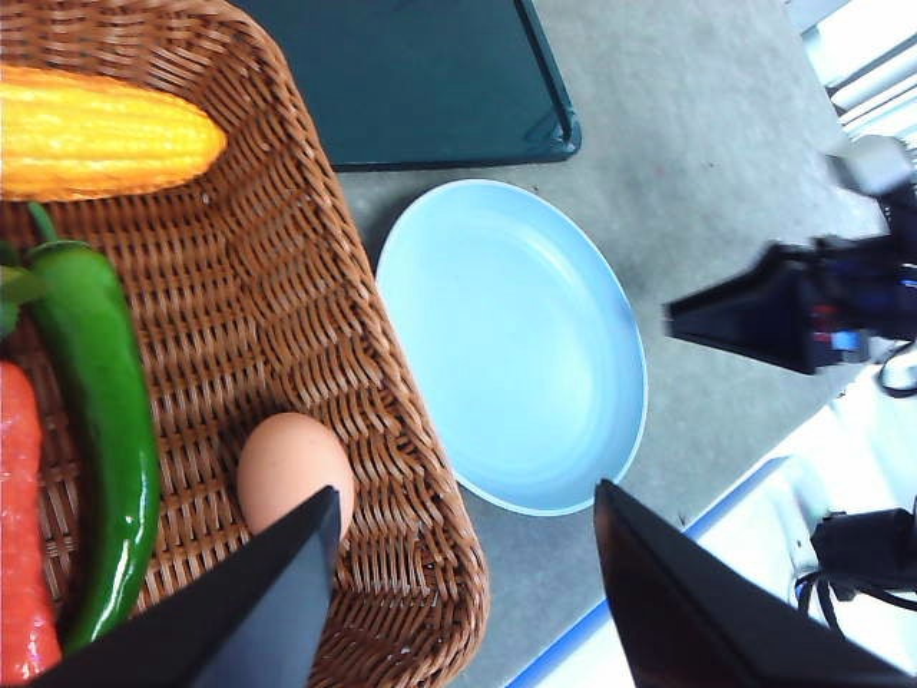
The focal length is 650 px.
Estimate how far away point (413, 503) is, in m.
0.274
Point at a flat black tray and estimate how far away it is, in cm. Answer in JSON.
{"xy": [414, 73], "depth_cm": 41.8}
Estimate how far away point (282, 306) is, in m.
0.292
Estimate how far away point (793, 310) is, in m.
0.374
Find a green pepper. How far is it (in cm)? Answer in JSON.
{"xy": [99, 429], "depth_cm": 22.3}
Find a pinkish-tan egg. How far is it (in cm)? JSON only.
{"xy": [290, 466], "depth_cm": 25.3}
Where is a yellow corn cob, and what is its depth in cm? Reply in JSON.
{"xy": [99, 131], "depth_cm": 24.0}
